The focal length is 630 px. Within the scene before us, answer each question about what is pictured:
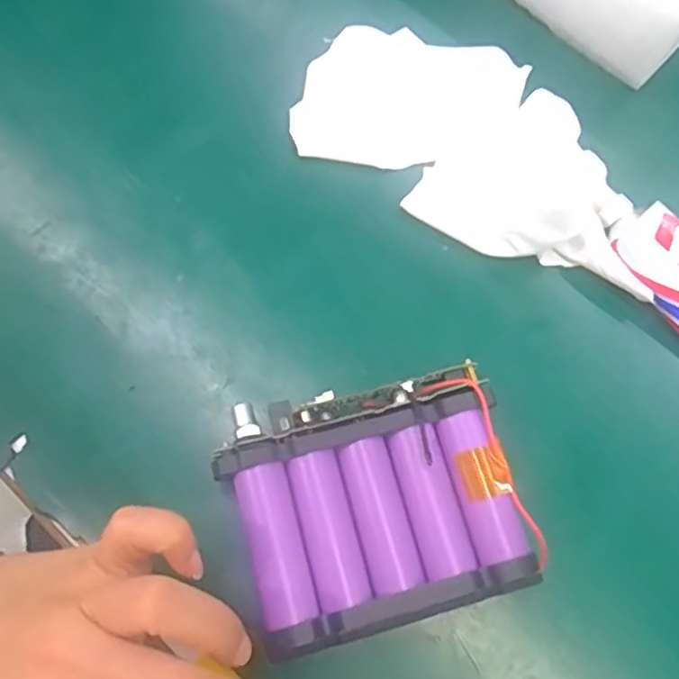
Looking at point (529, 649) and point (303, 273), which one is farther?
point (303, 273)

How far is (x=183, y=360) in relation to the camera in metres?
0.29

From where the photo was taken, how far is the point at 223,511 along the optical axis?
10.57 inches

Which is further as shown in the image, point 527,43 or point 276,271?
point 527,43

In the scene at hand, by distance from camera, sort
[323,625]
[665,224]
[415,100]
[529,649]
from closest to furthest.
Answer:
[323,625] < [529,649] < [665,224] < [415,100]

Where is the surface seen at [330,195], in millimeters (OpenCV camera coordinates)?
(-4, -74, 323)

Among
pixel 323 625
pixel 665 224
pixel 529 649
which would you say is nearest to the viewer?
pixel 323 625

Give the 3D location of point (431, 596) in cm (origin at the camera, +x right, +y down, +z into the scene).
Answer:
(3.5, 9.8, 23.8)

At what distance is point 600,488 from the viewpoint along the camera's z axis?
28.0 centimetres

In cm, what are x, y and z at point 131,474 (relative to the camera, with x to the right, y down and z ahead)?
(-9.0, 5.8, 27.2)

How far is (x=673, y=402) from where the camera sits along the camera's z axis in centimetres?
29.3

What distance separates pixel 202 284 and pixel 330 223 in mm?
71

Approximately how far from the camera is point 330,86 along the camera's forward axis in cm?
33.0

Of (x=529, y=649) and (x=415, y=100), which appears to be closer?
(x=529, y=649)

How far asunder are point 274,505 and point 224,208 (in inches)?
6.05

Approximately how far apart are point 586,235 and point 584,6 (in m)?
0.13

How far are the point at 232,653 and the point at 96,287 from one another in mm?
180

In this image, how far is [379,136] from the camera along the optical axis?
32.7cm

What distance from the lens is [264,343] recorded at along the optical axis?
0.967ft

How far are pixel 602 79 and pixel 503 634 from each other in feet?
0.96

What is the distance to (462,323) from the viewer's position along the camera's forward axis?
1.001ft

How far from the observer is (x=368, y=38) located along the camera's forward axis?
332mm

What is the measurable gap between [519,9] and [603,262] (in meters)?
0.17
